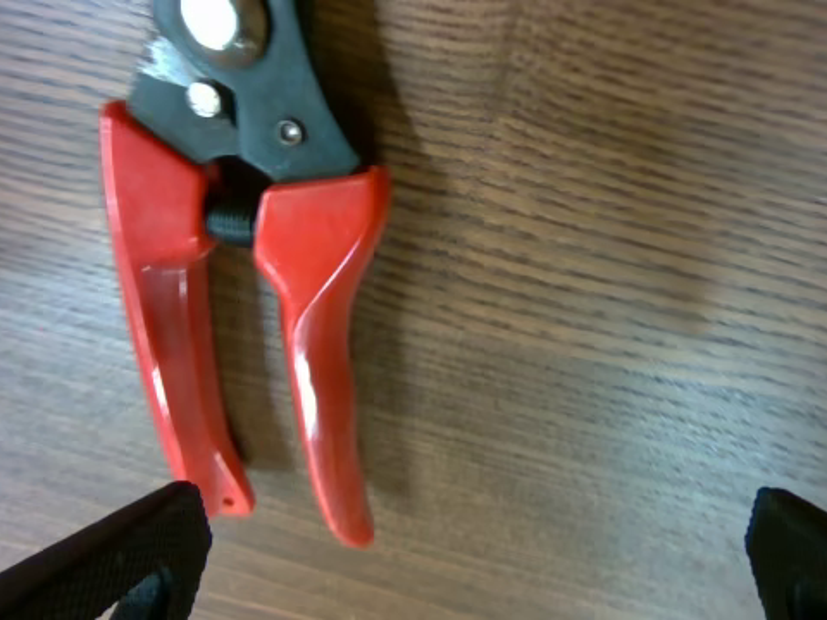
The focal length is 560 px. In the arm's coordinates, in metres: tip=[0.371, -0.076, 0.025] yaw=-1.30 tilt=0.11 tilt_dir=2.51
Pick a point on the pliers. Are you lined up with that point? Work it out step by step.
Pliers: pixel (233, 169)
Where the gripper would land: (492, 387)
Offset right in the picture: about -0.048 m
Offset up in the picture: about 0.050 m
Picture right, in the arm's axes = (cos(yaw), sin(yaw)) = (cos(-1.30), sin(-1.30)) = (0.267, -0.964)
Picture up, in the arm's axes = (-sin(yaw), cos(yaw)) = (0.964, 0.267)
Move = offset right * picture right + offset up * picture up = -0.048 * (0.267, -0.964) + 0.050 * (0.964, 0.267) = (0.035, 0.060) m
Goal = tip + move = (0.371, -0.076) + (0.035, 0.060) = (0.406, -0.016) m
Distance to move = sqrt(0.035^2 + 0.060^2) = 0.069 m
Lined up (within 0.02 m)? 0.069 >= 0.02, so no
